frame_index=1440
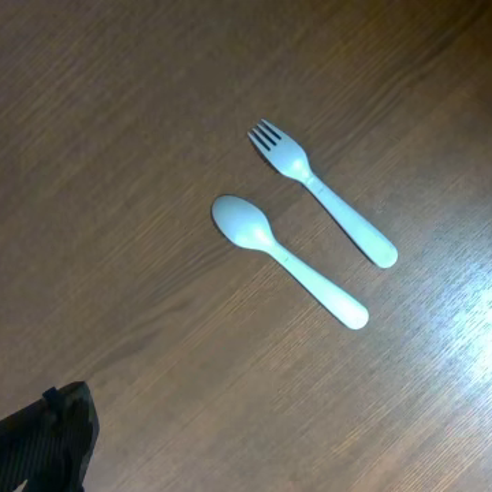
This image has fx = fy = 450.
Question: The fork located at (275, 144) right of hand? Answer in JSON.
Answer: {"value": false}

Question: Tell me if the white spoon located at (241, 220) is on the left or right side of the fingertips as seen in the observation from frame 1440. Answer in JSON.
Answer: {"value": "left"}

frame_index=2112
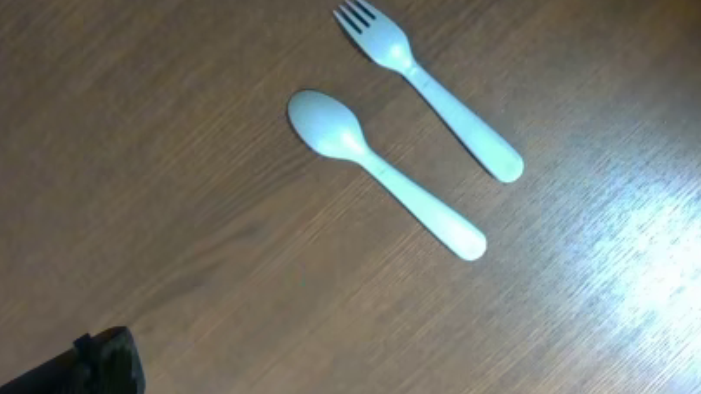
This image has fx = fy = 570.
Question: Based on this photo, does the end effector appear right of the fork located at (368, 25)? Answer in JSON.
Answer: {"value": true}

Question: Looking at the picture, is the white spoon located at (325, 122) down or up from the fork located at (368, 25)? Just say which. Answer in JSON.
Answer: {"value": "down"}

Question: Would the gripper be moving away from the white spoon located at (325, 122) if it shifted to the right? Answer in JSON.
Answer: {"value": true}

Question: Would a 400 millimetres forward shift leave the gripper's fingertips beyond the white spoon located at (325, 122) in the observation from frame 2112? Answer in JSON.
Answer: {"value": true}

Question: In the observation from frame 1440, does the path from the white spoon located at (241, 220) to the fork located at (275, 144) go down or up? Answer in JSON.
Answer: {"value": "up"}

